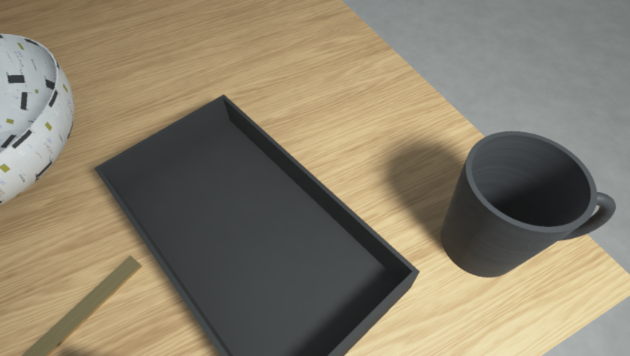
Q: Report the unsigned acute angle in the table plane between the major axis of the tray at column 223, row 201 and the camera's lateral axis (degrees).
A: approximately 48°
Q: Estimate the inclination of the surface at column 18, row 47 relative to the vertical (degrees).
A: approximately 5°
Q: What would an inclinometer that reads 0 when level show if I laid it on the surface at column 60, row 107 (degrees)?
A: approximately 85°
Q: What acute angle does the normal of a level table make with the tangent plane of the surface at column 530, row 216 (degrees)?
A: approximately 5°
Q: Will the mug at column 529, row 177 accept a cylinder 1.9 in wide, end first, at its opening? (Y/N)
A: Y
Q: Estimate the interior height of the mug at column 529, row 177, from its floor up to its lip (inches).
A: approximately 4.1 in
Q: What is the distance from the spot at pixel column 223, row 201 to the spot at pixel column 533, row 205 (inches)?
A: approximately 11.5 in
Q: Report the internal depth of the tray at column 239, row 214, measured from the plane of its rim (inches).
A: approximately 1.5 in
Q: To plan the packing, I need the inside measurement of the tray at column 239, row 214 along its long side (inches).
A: approximately 10.9 in
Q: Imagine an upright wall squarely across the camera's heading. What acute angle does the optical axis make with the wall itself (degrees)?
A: approximately 35°
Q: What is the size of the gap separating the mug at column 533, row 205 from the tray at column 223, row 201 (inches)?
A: approximately 1.8 in
